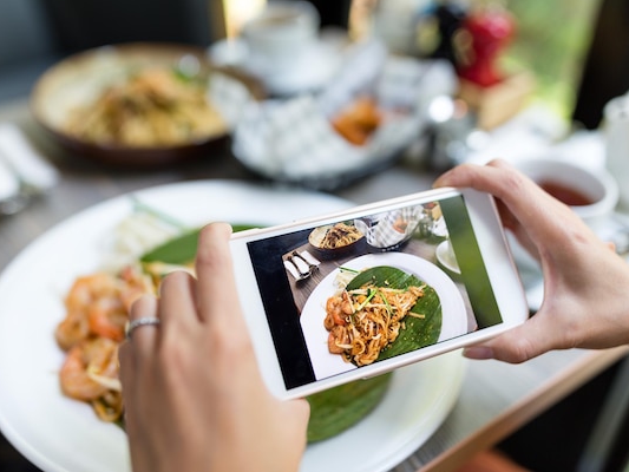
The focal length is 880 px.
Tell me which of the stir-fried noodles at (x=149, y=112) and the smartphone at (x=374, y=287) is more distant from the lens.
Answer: The stir-fried noodles is the more distant one.
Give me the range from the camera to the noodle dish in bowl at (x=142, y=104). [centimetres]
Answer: 77.6cm.
